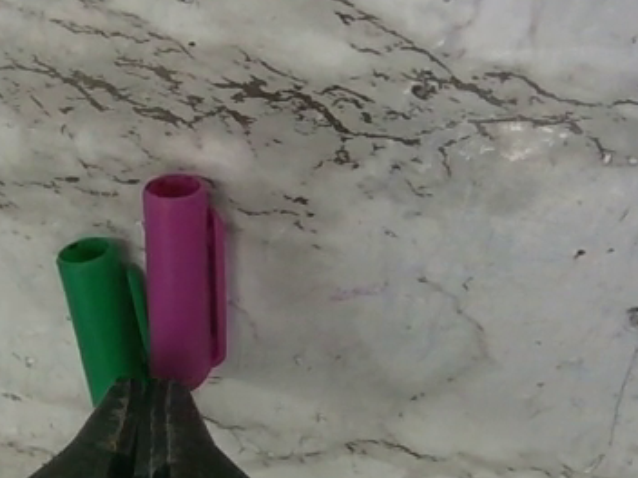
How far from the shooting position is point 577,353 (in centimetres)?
15.2

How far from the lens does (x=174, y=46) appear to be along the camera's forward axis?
127 millimetres

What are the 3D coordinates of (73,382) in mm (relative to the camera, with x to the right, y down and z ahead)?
(-53, 31, 163)

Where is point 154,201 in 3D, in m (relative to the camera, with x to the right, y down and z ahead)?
(-0.028, -0.006, 0.130)

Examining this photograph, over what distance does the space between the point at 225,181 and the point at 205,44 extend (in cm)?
2.4

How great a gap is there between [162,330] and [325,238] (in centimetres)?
3.4

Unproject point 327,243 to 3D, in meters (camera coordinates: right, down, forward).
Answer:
(0.001, 0.001, 0.143)

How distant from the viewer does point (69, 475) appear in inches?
3.53

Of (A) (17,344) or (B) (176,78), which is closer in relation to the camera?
(B) (176,78)

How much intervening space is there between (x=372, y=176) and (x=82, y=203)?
0.172ft

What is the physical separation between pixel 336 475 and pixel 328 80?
0.088m

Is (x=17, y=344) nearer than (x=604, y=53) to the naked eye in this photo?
No

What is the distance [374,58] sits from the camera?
12.7 cm

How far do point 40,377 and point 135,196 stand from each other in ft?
0.169

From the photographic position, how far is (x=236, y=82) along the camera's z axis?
0.129 m

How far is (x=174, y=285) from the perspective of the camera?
0.448 ft

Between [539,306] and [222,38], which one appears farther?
[539,306]

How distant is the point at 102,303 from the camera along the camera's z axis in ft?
0.463

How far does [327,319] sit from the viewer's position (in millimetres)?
151

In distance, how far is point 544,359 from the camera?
6.03 inches

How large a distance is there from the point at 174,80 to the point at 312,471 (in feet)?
0.297
